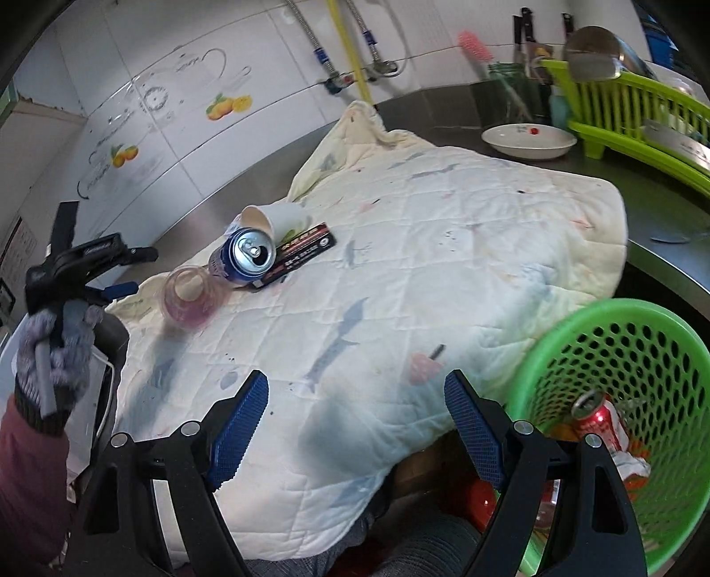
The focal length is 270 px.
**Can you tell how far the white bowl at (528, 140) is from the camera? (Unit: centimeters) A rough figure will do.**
38 centimeters

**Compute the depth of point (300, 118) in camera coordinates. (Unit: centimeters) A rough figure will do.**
50 centimeters

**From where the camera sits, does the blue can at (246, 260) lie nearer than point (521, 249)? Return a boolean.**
false

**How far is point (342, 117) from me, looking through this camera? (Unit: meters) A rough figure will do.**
0.50 meters

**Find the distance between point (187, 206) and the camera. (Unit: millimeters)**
476 millimeters

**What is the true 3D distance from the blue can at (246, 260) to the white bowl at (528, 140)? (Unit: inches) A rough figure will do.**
21 inches

